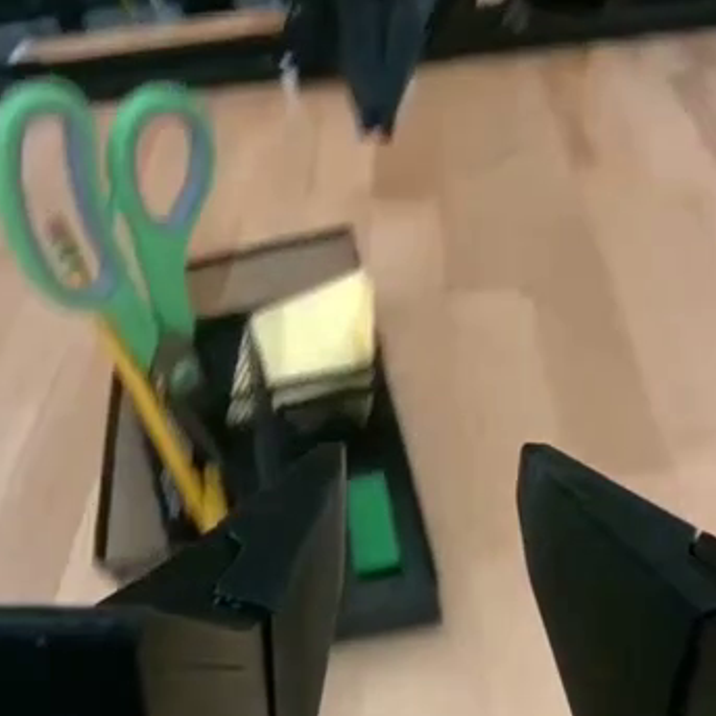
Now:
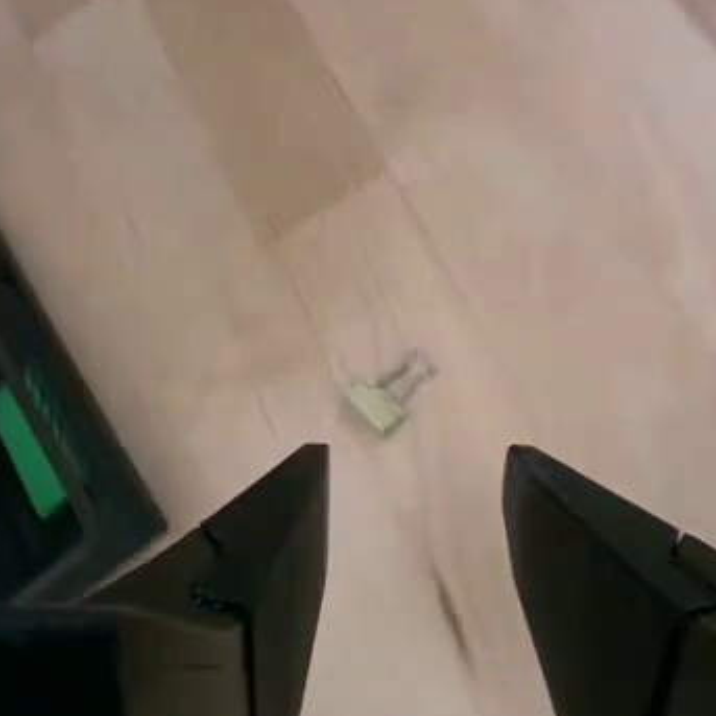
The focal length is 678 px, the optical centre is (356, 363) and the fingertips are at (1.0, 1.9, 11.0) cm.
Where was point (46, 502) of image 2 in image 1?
[371, 560]
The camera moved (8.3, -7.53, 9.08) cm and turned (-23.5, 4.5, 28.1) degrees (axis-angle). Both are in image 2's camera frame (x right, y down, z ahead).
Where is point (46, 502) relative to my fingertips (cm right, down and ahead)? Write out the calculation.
In image 1: (371, 560)
Lens distortion: small
Without the rotation = (371, 560) rotated by (23.5, -4.5, -28.1) degrees = (341, 270)
Parallax in x = 341 - 46 = 295 px
Pixels from centre = 341 - 356 = -15 px
Depth = (focal length × move right - pixels from centre × move ahead) / parallax = (678 × 8.3 - (-15) × 9.08) / 295 = (5627.4 - (-136.2)) / 295 = 5763.6 / 295 = 19.5 cm
Right of the camera = (x - centre x) × depth / focal length = (46 - 356) × 19.5 / 678 = -8.9 cm
Down from the camera = (y - centre y) × depth / focal length = (502 - 363) × 19.5 / 678 = 4.0 cm
Offset = (right, down, depth) - fingertips = (-8.9, 4.0, 19.5) - (1.0, 1.9, 11.0) = (-9.9, 2.1, 8.5) cm
Between the fingers? no
